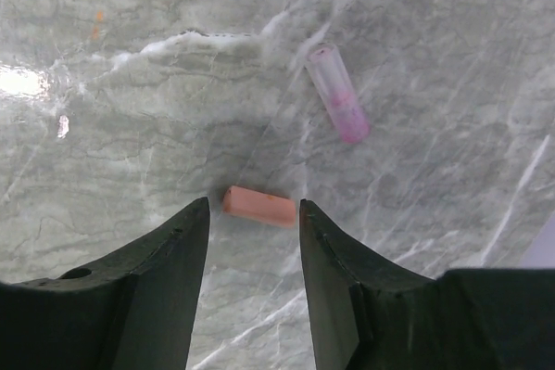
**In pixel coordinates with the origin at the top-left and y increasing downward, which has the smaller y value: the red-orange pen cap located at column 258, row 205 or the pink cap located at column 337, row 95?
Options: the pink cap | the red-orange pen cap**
the pink cap

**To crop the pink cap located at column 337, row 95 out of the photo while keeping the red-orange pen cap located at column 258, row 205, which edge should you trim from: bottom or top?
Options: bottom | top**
top

